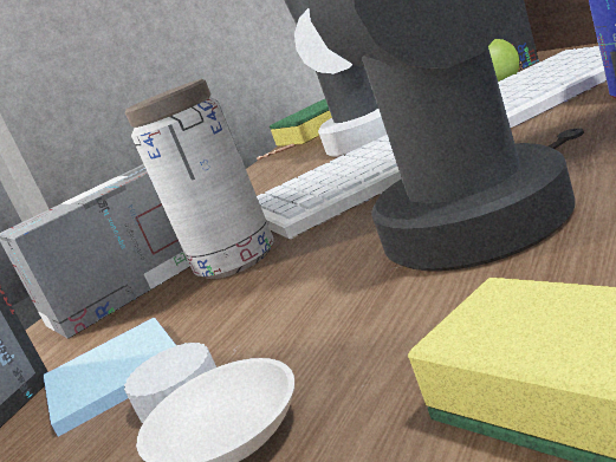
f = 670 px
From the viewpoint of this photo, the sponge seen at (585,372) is 21.7 centimetres away.
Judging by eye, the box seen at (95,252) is 53.6 centimetres from the camera.
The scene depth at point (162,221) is 57.0 centimetres.
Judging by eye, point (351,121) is 75.3 centimetres from the camera.
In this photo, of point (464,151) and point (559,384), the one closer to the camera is point (559,384).
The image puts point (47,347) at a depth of 52.5 centimetres.
